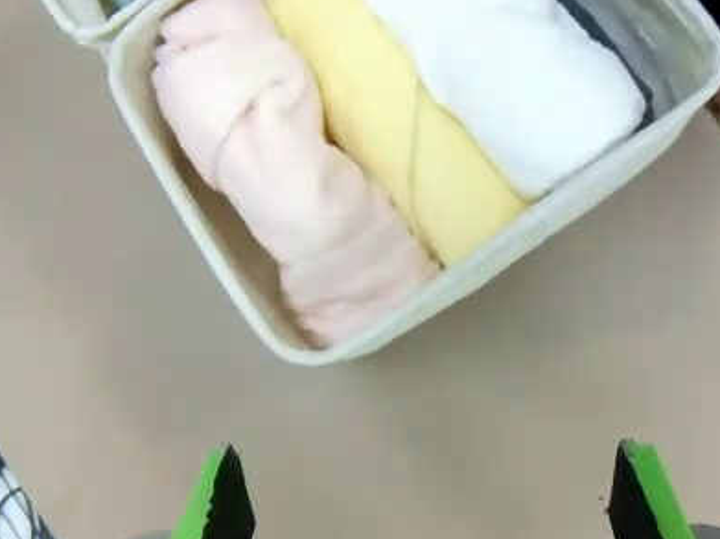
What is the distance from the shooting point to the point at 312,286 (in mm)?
367

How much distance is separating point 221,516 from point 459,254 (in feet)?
0.91

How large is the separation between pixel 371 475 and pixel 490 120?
0.25 metres

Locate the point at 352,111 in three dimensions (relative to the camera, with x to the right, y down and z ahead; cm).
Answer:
(-0.5, -9.0, 37.5)

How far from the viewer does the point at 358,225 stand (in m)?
0.36

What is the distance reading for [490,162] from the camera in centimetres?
36.7

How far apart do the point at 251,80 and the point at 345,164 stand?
0.07 meters

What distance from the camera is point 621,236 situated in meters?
0.43

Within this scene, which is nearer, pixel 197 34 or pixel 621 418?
pixel 197 34

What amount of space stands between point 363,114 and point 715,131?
0.26 metres

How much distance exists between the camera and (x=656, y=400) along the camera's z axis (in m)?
0.42

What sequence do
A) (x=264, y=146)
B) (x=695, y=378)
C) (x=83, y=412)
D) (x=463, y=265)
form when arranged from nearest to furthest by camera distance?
(x=463, y=265) → (x=264, y=146) → (x=695, y=378) → (x=83, y=412)

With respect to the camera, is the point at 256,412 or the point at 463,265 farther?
the point at 256,412

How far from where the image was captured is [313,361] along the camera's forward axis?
31.0cm

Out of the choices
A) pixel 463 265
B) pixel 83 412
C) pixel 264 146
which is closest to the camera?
pixel 463 265

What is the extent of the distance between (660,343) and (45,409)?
0.46 m

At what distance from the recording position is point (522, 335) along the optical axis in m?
0.43

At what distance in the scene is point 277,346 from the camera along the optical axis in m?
0.31

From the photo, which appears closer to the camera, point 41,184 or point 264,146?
point 264,146

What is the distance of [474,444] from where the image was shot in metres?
0.44

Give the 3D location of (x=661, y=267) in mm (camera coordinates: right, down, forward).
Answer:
(206, -1, 425)

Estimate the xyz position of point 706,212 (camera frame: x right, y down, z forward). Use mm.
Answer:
(241, -40, 422)

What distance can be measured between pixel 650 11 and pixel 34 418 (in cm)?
51.9
